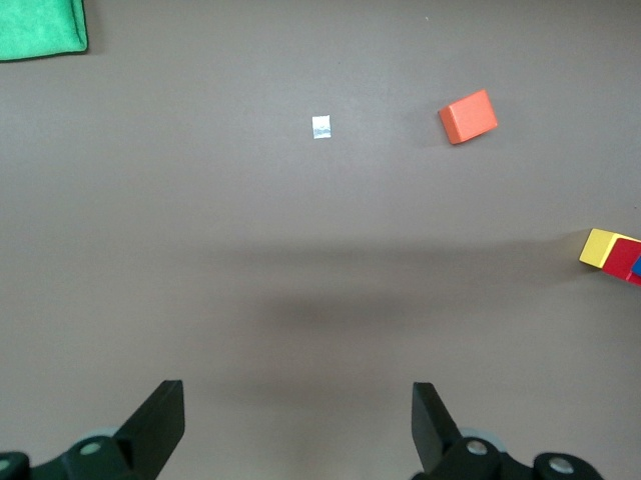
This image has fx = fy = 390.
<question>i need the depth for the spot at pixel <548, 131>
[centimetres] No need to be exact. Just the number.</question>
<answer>53</answer>
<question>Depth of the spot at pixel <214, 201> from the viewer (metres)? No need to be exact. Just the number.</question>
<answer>0.56</answer>
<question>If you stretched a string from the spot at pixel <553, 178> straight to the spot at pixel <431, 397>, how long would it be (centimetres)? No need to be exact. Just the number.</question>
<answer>52</answer>
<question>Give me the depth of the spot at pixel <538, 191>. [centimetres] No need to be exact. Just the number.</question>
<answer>54</answer>
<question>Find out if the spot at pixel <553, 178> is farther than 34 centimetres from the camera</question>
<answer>Yes.</answer>
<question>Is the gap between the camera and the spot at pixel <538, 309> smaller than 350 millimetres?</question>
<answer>No.</answer>
